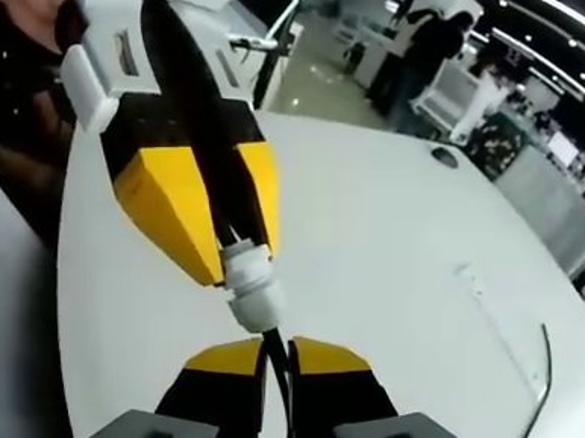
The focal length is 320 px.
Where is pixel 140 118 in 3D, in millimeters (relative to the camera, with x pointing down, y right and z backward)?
(-31, -48, -89)

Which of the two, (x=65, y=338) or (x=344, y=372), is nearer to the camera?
(x=344, y=372)

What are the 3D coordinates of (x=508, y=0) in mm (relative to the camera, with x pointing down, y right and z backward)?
(-3253, 3545, -3302)

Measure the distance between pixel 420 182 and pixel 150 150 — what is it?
28.27 inches

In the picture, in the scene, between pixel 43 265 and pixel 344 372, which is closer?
pixel 344 372

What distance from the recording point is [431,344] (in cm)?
37.4

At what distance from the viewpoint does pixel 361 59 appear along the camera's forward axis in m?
3.888

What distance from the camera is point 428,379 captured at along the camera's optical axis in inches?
13.07

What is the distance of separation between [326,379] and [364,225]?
438mm

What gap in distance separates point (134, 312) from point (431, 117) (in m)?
2.703

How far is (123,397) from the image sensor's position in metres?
0.205

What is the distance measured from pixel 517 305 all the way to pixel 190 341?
610mm

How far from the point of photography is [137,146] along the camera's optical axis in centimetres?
8.6

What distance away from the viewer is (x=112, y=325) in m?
0.244

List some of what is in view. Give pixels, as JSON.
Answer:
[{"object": "black cable", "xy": [276, 349]}]

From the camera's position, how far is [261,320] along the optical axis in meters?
0.108

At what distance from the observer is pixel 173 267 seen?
0.315 m

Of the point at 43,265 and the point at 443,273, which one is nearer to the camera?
the point at 43,265
